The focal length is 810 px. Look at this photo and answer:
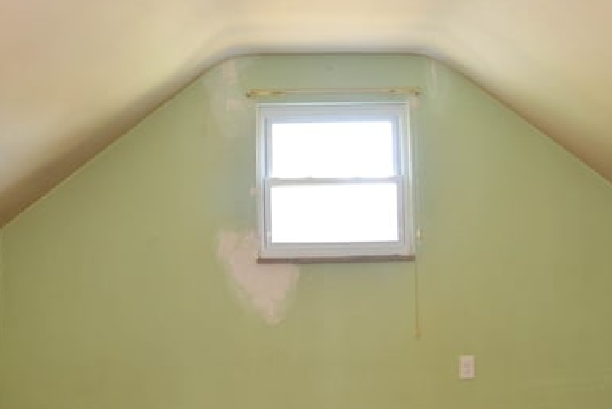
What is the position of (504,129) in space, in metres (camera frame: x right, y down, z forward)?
(1.09, -0.41, 4.44)

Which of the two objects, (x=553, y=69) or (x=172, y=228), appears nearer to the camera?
(x=553, y=69)

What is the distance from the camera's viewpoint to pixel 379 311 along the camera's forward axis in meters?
4.32

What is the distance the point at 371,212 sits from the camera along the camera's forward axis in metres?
4.40

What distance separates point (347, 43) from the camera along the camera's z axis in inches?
166

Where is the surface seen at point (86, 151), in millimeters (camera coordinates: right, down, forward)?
(-1139, -273, 4170)

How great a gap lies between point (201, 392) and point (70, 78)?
1938 millimetres

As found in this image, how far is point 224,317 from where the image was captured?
4.31 m

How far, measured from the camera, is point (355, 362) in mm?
4306

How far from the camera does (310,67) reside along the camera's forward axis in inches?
174

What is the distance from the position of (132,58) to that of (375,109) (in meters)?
1.58

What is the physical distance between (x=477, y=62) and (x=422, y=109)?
49cm

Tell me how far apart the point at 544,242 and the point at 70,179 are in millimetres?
2583

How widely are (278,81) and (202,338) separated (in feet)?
4.73

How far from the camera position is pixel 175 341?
14.1 feet

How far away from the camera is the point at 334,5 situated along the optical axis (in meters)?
3.49

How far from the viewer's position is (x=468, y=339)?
433 centimetres

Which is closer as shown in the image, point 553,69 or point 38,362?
point 553,69

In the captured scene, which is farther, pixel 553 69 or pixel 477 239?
pixel 477 239

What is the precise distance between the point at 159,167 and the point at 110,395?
1.23 metres

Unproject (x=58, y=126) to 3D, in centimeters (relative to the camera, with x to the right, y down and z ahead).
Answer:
(-107, -33, 344)
